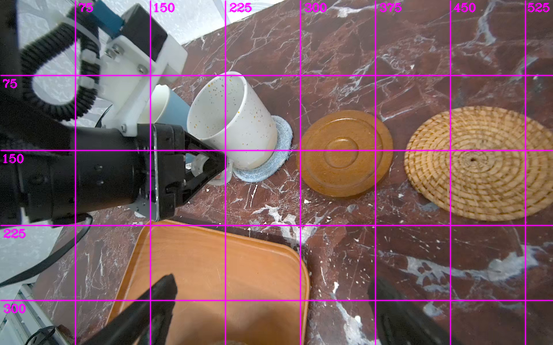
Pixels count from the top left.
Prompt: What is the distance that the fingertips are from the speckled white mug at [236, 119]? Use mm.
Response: 152mm

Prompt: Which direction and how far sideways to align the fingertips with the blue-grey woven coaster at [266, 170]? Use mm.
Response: left by 1mm

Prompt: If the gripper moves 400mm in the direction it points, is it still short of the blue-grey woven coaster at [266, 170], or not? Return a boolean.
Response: false

